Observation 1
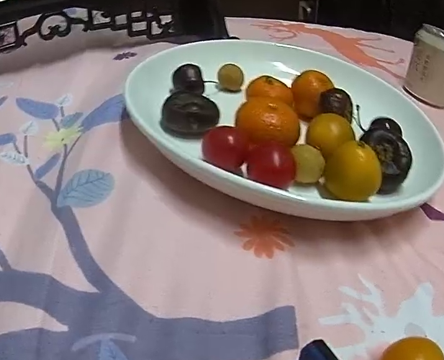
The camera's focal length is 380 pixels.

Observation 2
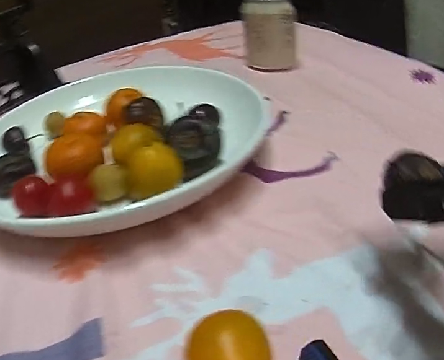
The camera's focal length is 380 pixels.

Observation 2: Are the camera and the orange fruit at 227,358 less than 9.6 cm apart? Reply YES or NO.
NO.

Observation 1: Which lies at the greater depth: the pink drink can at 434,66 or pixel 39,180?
The pink drink can at 434,66.

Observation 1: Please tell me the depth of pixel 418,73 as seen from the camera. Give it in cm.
41.2 cm.

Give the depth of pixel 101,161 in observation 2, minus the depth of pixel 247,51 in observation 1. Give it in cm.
-12.4 cm.

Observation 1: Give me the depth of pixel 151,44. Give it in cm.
43.9 cm.

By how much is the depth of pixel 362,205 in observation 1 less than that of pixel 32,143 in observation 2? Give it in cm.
13.3 cm.

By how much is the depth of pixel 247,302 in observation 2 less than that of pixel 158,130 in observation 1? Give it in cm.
8.4 cm.

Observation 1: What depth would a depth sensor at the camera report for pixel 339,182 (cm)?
22.1 cm.

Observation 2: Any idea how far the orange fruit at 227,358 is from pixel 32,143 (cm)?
28.2 cm.

